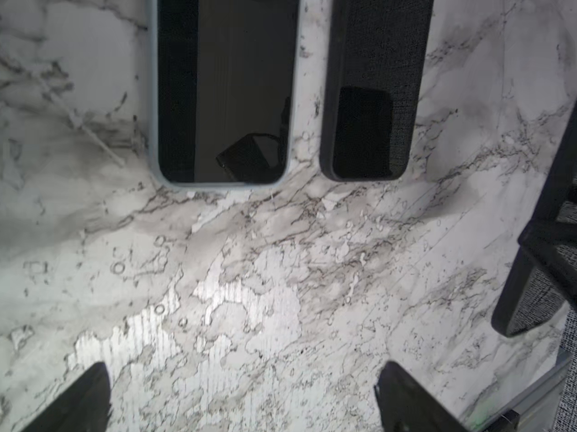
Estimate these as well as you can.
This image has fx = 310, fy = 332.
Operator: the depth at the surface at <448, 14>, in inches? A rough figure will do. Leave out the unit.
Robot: 9
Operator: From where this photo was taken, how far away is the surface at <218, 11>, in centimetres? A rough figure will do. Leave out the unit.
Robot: 13
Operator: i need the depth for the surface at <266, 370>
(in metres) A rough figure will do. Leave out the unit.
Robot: 0.21
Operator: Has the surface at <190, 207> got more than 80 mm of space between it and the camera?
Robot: Yes
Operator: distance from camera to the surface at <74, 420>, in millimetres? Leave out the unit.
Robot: 70
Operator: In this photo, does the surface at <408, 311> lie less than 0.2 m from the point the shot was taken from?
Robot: No
